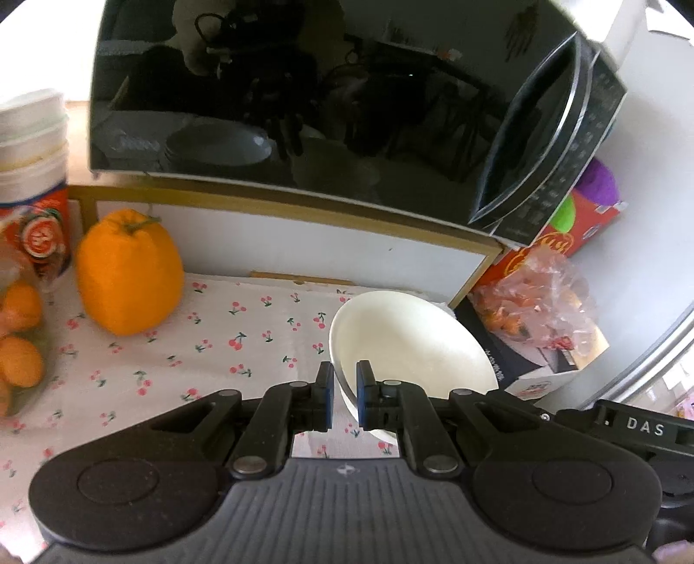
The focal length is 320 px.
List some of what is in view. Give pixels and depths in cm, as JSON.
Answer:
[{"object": "white round bowl", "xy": [407, 342], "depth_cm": 21.6}, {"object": "black microwave", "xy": [304, 104], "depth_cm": 18.9}]

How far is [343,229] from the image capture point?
1.080ft

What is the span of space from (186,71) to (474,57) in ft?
0.67

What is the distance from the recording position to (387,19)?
152 mm

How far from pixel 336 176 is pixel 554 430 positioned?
0.22 metres

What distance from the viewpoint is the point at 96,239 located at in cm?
17.6

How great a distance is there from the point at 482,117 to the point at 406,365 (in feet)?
0.69

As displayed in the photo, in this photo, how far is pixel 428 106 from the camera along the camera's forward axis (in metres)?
0.21

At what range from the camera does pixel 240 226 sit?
0.30 metres

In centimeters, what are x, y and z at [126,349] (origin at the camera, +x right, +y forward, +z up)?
(-17.6, 21.5, -4.4)

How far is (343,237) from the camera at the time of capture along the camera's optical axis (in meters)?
0.34

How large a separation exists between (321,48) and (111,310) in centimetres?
23.0

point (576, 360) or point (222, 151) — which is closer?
point (222, 151)

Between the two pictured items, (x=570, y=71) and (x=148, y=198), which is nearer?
(x=570, y=71)

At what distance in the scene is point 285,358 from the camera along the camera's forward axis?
0.898ft

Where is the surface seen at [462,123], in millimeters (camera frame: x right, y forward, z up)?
(97, 225, 140)

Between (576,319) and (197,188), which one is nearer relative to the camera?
(197,188)

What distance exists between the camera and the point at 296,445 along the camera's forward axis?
221 mm
